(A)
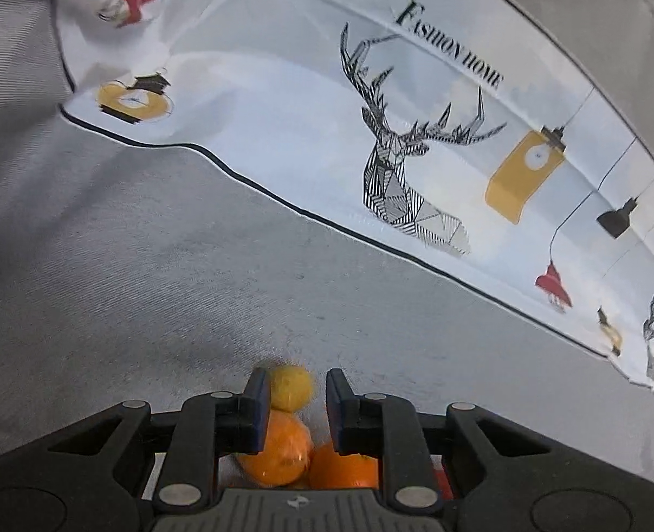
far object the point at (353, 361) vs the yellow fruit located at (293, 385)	The point at (353, 361).
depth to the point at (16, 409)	14.2cm.
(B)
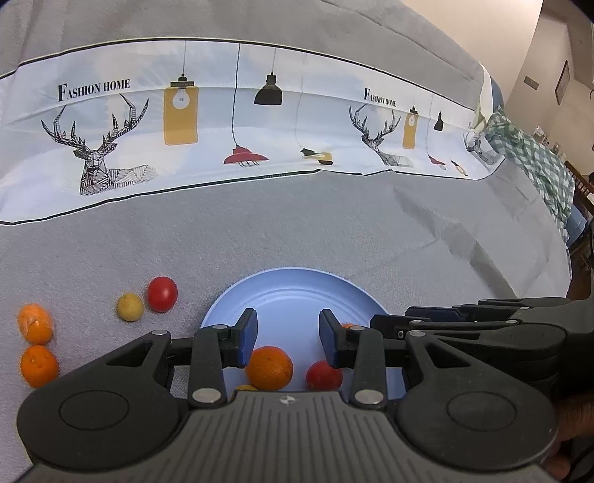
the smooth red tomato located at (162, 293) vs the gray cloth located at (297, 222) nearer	The smooth red tomato.
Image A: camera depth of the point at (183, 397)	19.3cm.
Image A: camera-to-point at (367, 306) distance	28.4cm.
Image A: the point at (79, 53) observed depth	19.3cm.
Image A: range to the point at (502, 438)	8.2cm.
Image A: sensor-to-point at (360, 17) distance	30.9cm.
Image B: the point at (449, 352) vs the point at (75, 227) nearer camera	The point at (449, 352).
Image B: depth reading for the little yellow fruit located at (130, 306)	21.6cm.
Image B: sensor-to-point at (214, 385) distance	6.5cm.
